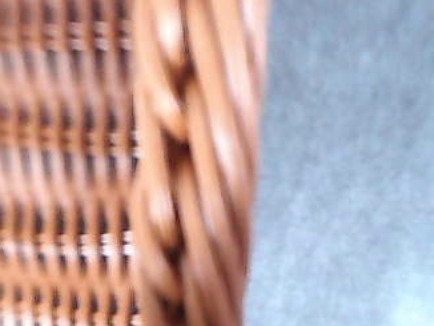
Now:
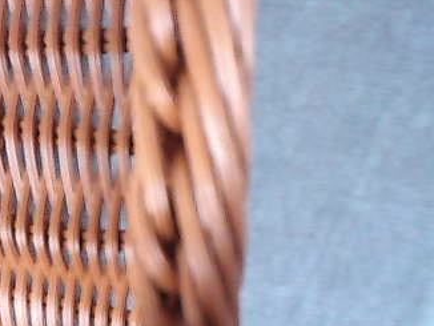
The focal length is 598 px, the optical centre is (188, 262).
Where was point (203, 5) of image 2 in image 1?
moved
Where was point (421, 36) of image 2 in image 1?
[344, 75]
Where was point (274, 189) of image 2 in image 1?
hidden
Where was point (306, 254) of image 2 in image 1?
out of view
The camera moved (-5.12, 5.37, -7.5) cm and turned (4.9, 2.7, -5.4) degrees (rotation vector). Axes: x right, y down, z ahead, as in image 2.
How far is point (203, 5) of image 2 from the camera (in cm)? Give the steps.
Match in image 1: it moved, so can't triangulate
Depth by eye: about 7.2 cm
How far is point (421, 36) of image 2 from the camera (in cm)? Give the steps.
Match in image 1: (344, 75)
Lens distortion: small
Corrected for the turn = (344, 75) rotated by (-4.9, -2.7, 5.4) degrees = (325, 145)
Disparity in y = 145 - 36 = 109 px
Pixels from centre = 145 - 262 = -117 px
Depth = (focal length * move down - pixels from centre * move ahead) / disparity = (598 * 5.37 - (-117) * (-7.5)) / 109 = (3211.26 - 877.5) / 109 = 2333.76 / 109 = 21.4 cm
